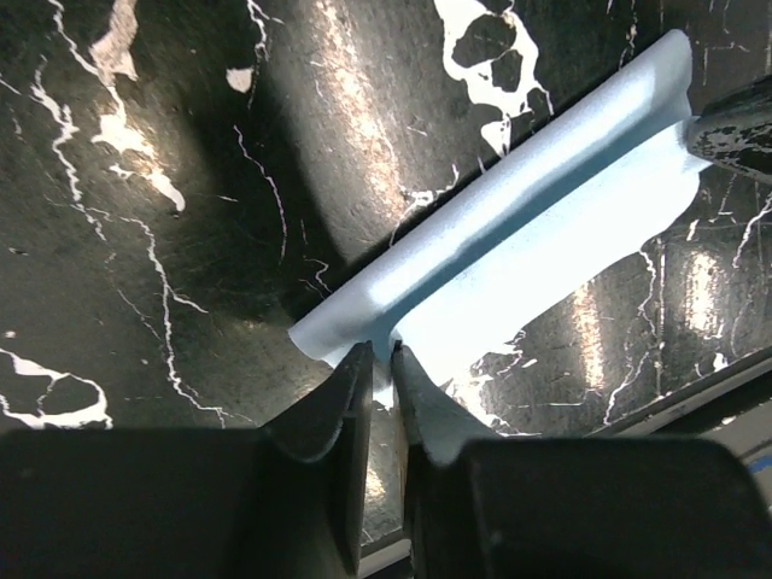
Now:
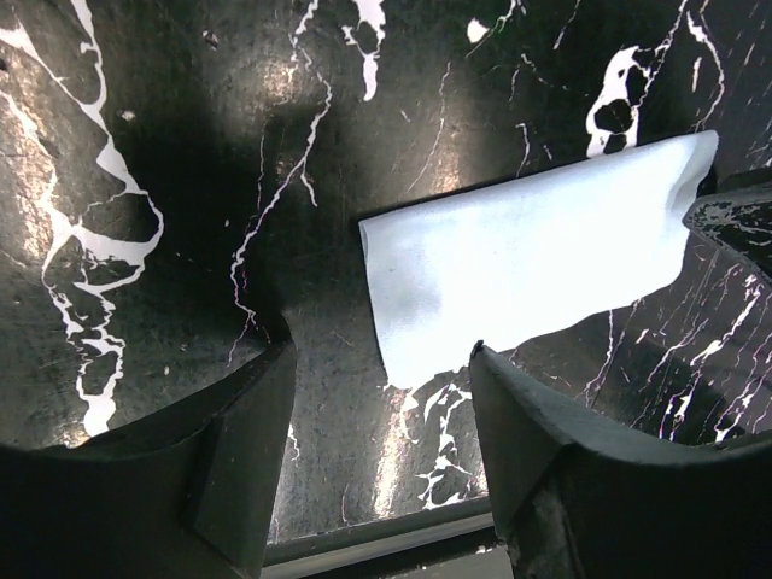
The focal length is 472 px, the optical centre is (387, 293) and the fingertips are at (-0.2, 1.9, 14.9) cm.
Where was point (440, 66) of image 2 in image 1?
[229, 135]
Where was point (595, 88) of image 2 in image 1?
[432, 31]
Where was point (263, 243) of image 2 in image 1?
[186, 360]
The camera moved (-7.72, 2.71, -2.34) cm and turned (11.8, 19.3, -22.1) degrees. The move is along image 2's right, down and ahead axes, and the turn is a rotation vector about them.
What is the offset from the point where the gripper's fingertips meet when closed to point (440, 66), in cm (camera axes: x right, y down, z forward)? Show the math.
Match in image 1: (229, 135)
Lens distortion: small
Without the rotation = (229, 135) rotated by (-11.8, -19.3, 22.1) degrees = (109, 136)
Parallax in x = 109 - 440 = -331 px
Pixels from centre = 109 - 387 = -278 px
Depth = (focal length · move right - pixels from centre · move ahead) / parallax = (472 · (-7.72) - (-278) · (-2.34)) / (-331) = (-3643.84 - 650.52) / (-331) = -4294.36 / (-331) = 13.0 cm
Right of the camera = (x - centre x) · depth / focal length = (440 - 387) · 13.0 / 472 = 1.5 cm
Down from the camera = (y - centre y) · depth / focal length = (66 - 293) · 13.0 / 472 = -6.3 cm
From the fingertips = (right, down, depth) - fingertips = (1.5, -6.3, 13.0) - (-0.2, 1.9, 14.9) = (1.7, -8.2, -1.9) cm
Is that point where the fingertips would close? no
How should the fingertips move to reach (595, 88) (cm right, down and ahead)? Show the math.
Match in image 1: (432, 31)
Lens distortion: small
Without the rotation = (432, 31) rotated by (-11.8, -19.3, 22.1) degrees = (348, 149)
Parallax in x = 348 - 595 = -247 px
Pixels from centre = 348 - 387 = -39 px
Depth = (focal length · move right - pixels from centre · move ahead) / parallax = (472 · (-7.72) - (-39) · (-2.34)) / (-247) = (-3643.84 - 91.26) / (-247) = -3735.1 / (-247) = 15.1 cm
Right of the camera = (x - centre x) · depth / focal length = (595 - 387) · 15.1 / 472 = 6.7 cm
Down from the camera = (y - centre y) · depth / focal length = (88 - 293) · 15.1 / 472 = -6.6 cm
From the fingertips = (right, down, depth) - fingertips = (6.7, -6.6, 15.1) - (-0.2, 1.9, 14.9) = (6.9, -8.5, 0.2) cm
Is that point where the fingertips would close? no
